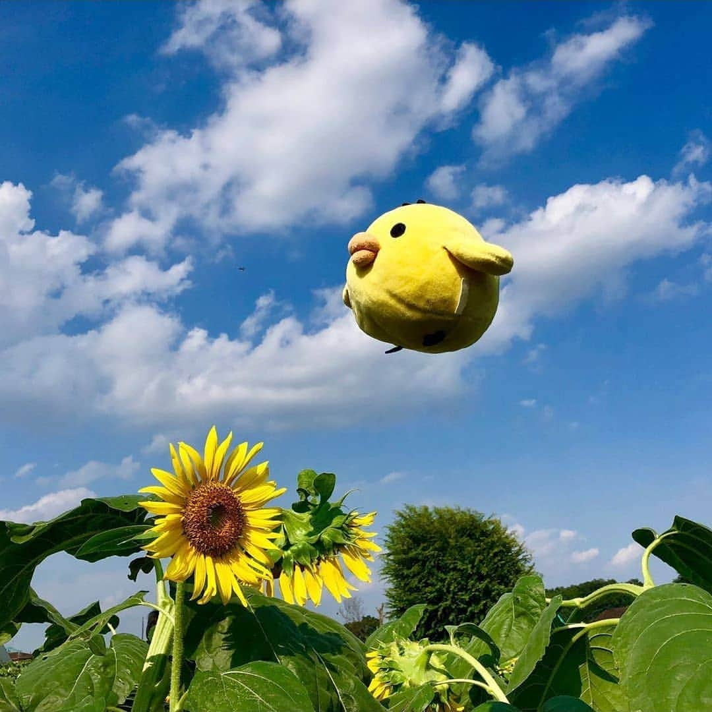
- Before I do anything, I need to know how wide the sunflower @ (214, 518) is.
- About 0.17 meters.
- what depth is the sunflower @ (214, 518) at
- About 1.63 meters.
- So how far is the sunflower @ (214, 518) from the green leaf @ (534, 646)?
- About 0.46 meters.
